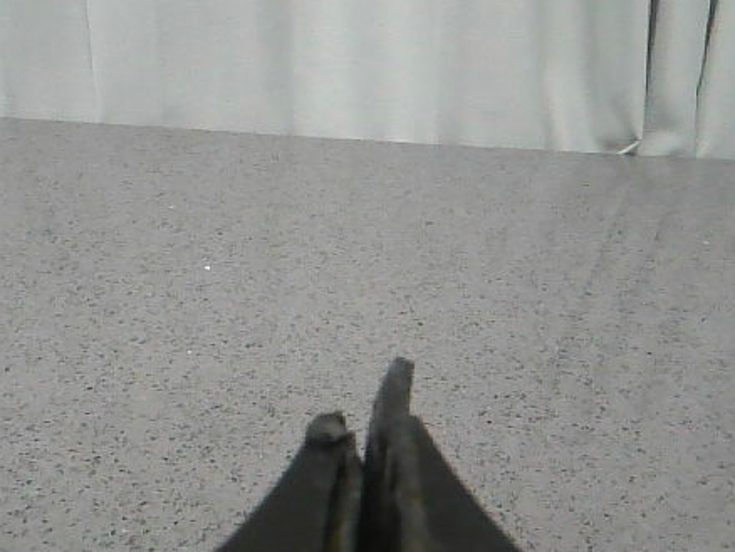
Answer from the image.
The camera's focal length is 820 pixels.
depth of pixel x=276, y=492 Close to 9.7 centimetres.
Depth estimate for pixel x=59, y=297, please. Its depth is about 51.4 centimetres.
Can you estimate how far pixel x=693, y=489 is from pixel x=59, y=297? Estimated: 37.8 centimetres.
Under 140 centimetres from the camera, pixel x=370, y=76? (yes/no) Yes
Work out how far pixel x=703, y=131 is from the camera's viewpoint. Around 81.5 centimetres.
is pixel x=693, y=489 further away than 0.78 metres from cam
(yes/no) No
